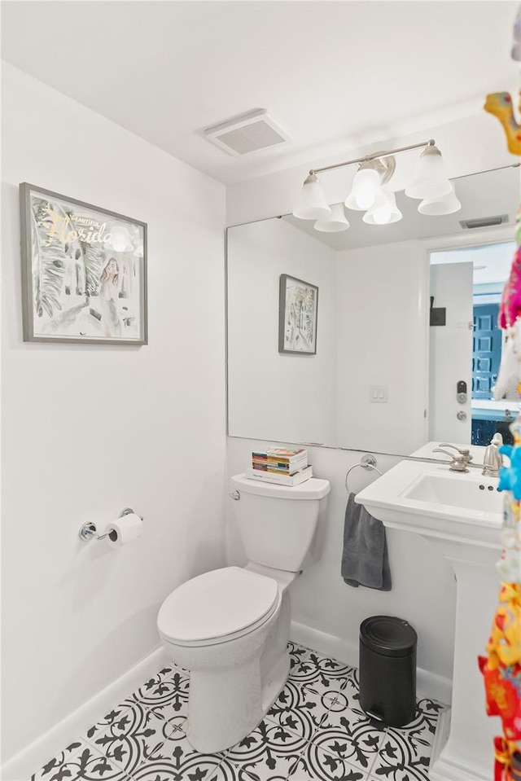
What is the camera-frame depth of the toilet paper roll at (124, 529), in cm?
168.1
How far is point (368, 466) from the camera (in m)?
1.961
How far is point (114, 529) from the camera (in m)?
1.657
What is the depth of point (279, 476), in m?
2.027
